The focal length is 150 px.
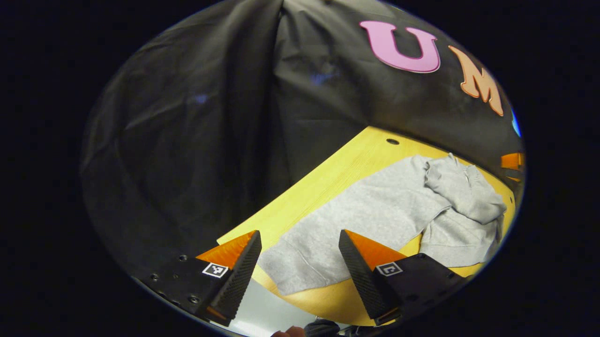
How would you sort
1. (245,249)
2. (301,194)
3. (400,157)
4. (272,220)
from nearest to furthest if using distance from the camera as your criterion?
(245,249), (272,220), (301,194), (400,157)

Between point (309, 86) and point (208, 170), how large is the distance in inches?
21.58

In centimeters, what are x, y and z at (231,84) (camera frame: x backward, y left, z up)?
(-36.1, 21.4, 30.5)

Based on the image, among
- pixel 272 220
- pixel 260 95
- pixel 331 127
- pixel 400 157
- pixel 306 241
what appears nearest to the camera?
pixel 306 241

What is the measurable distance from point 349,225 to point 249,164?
47.6 centimetres

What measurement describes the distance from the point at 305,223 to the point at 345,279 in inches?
4.52

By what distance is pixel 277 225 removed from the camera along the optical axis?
0.226 metres

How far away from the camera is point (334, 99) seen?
22.30 inches

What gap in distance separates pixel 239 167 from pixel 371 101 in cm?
61.0

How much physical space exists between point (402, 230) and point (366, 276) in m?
0.180

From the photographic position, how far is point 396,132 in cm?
53.6

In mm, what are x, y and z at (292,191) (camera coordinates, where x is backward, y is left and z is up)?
(-297, 15, -46)

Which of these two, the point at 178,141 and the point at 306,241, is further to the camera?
the point at 178,141

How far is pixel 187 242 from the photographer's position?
386mm

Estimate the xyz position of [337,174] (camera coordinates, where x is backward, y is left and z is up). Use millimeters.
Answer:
(-334, -85, -10)

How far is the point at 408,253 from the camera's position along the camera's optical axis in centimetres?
14.9

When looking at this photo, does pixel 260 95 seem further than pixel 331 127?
No

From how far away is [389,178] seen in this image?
301 millimetres

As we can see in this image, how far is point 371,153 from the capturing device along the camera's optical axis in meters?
0.416

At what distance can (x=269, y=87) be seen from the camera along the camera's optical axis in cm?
54.1

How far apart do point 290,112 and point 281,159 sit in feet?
0.900

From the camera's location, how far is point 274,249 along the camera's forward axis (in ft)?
0.594

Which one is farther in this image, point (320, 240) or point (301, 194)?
point (301, 194)
